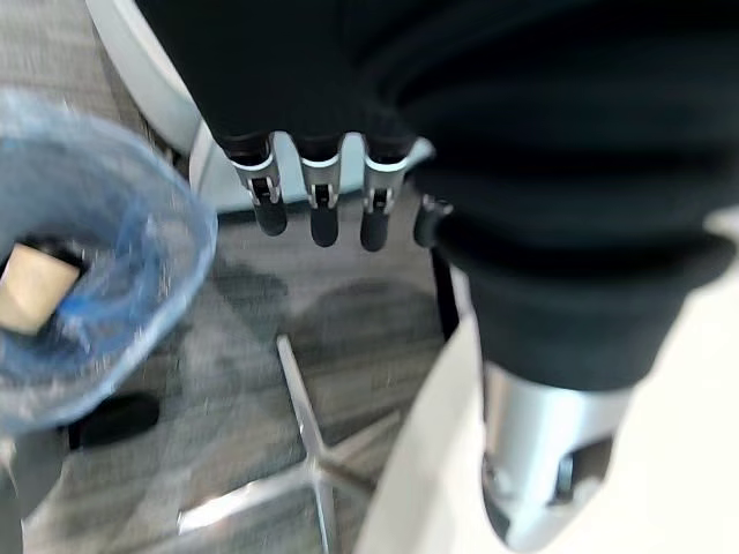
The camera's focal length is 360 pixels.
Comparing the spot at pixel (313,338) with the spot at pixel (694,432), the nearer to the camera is the spot at pixel (694,432).
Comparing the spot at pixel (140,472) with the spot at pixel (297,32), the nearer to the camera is the spot at pixel (297,32).
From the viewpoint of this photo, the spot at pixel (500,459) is 7 cm away.
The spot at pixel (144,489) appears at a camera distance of 50 cm.
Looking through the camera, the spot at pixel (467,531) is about 11 cm away.
